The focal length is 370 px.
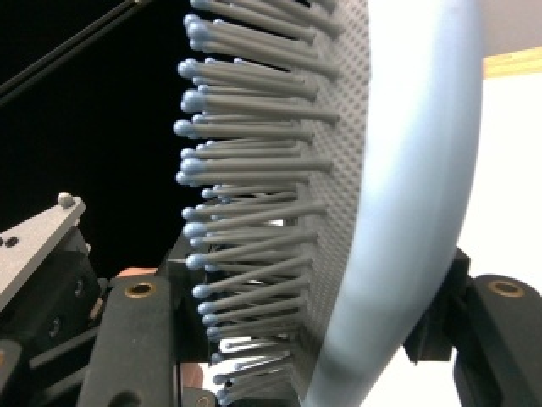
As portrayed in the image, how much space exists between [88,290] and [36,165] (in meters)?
0.98

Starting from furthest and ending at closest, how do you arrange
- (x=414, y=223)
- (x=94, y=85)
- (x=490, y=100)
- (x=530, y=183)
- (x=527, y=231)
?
1. (x=94, y=85)
2. (x=490, y=100)
3. (x=530, y=183)
4. (x=527, y=231)
5. (x=414, y=223)

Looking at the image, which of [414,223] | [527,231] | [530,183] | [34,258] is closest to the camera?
[414,223]

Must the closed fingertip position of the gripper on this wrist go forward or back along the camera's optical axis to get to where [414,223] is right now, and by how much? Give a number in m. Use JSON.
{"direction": "back", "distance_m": 0.061}

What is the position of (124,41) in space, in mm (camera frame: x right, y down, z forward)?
(-416, -460, 1039)

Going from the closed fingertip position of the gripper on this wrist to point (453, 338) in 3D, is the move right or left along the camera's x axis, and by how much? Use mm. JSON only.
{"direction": "right", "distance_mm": 29}

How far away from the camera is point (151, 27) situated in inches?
42.33

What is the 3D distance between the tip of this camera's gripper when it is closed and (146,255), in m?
1.15

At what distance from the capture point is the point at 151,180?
45.32 inches

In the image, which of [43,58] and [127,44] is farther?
[127,44]

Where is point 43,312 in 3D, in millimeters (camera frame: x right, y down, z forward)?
(-86, 41, 139)

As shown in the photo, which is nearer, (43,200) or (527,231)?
(527,231)

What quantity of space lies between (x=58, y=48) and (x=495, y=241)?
3.554ft

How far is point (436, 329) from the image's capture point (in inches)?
3.10

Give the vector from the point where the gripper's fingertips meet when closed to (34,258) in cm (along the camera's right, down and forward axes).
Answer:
(-9.8, 1.5, 2.6)

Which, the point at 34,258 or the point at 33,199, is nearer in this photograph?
the point at 34,258

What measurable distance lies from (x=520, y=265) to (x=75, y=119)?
3.521ft

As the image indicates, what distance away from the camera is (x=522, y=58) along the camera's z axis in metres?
0.46

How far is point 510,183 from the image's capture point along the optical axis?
0.944 feet

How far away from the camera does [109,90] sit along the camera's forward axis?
1.04 meters

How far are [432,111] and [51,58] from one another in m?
1.14

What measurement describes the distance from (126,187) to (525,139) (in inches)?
40.79

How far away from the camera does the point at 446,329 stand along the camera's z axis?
0.256ft

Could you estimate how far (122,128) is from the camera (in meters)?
1.08

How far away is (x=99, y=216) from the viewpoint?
1085mm

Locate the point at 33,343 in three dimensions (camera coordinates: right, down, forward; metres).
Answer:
(-0.086, 0.051, 0.132)

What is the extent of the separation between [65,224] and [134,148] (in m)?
1.02
